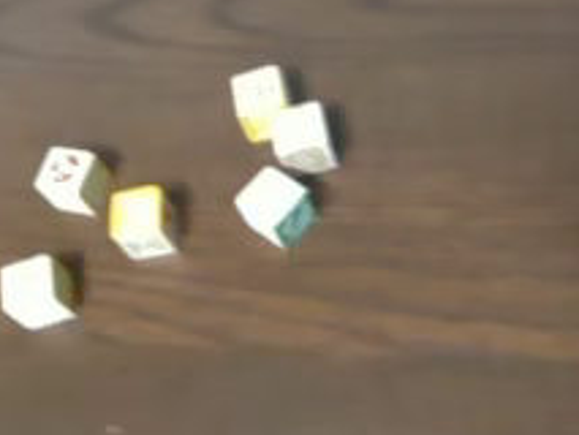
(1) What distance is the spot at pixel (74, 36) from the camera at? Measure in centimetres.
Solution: Around 64.6 centimetres.
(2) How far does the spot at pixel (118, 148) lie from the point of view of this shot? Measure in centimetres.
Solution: Roughly 58.5 centimetres.
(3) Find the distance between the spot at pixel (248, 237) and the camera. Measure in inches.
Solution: 20.6 inches, roughly.
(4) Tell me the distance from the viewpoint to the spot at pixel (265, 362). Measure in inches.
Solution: 19.0 inches from the camera.
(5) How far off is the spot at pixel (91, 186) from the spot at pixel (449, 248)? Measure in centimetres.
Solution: ~22.0 centimetres
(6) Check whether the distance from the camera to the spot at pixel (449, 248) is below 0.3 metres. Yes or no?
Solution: No.
